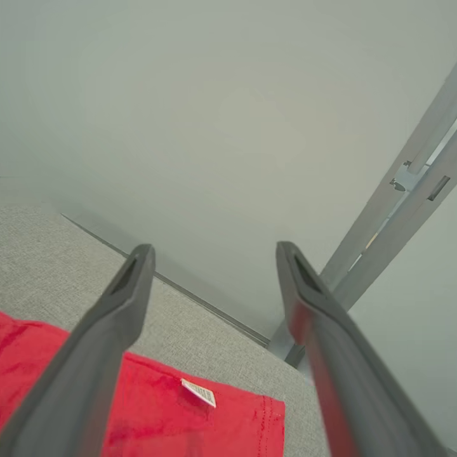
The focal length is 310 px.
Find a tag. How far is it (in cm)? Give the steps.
Position in the image: (202, 392)
Edge pixels: (182, 379), (215, 401)
Size in the image = √((215 − 182)² + (401 − 379)²) = 40 px
Actual size ≈ 3.1 cm
Distance from the camera = focal length × actual size ÷ size in the image = 310 × 3.1 ÷ 40 = 24.0 cm
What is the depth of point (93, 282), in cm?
31.7
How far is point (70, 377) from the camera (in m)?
0.063
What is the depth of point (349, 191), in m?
0.433
